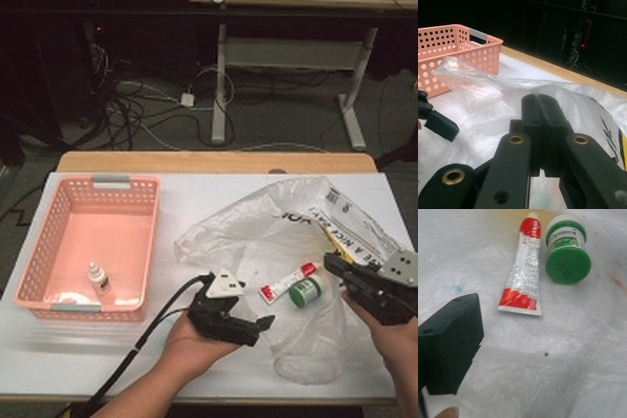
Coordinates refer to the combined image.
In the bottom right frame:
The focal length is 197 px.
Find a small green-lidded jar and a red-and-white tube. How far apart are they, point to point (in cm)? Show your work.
Small green-lidded jar: at (566, 253), depth ≈ 16.0 cm
Red-and-white tube: at (523, 272), depth ≈ 16.8 cm
Gap across the image ≈ 3.9 cm
Depth gap = 16.8 − 16.0 = 0.8 cm
Straight-line distance = √(gap across the image² + depth gap²) = √(3.9² + 0.8²) = 4.0 cm
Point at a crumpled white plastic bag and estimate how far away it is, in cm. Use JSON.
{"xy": [420, 259], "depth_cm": 17.1}
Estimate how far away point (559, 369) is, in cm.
13.7
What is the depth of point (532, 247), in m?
0.187
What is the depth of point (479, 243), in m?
0.198
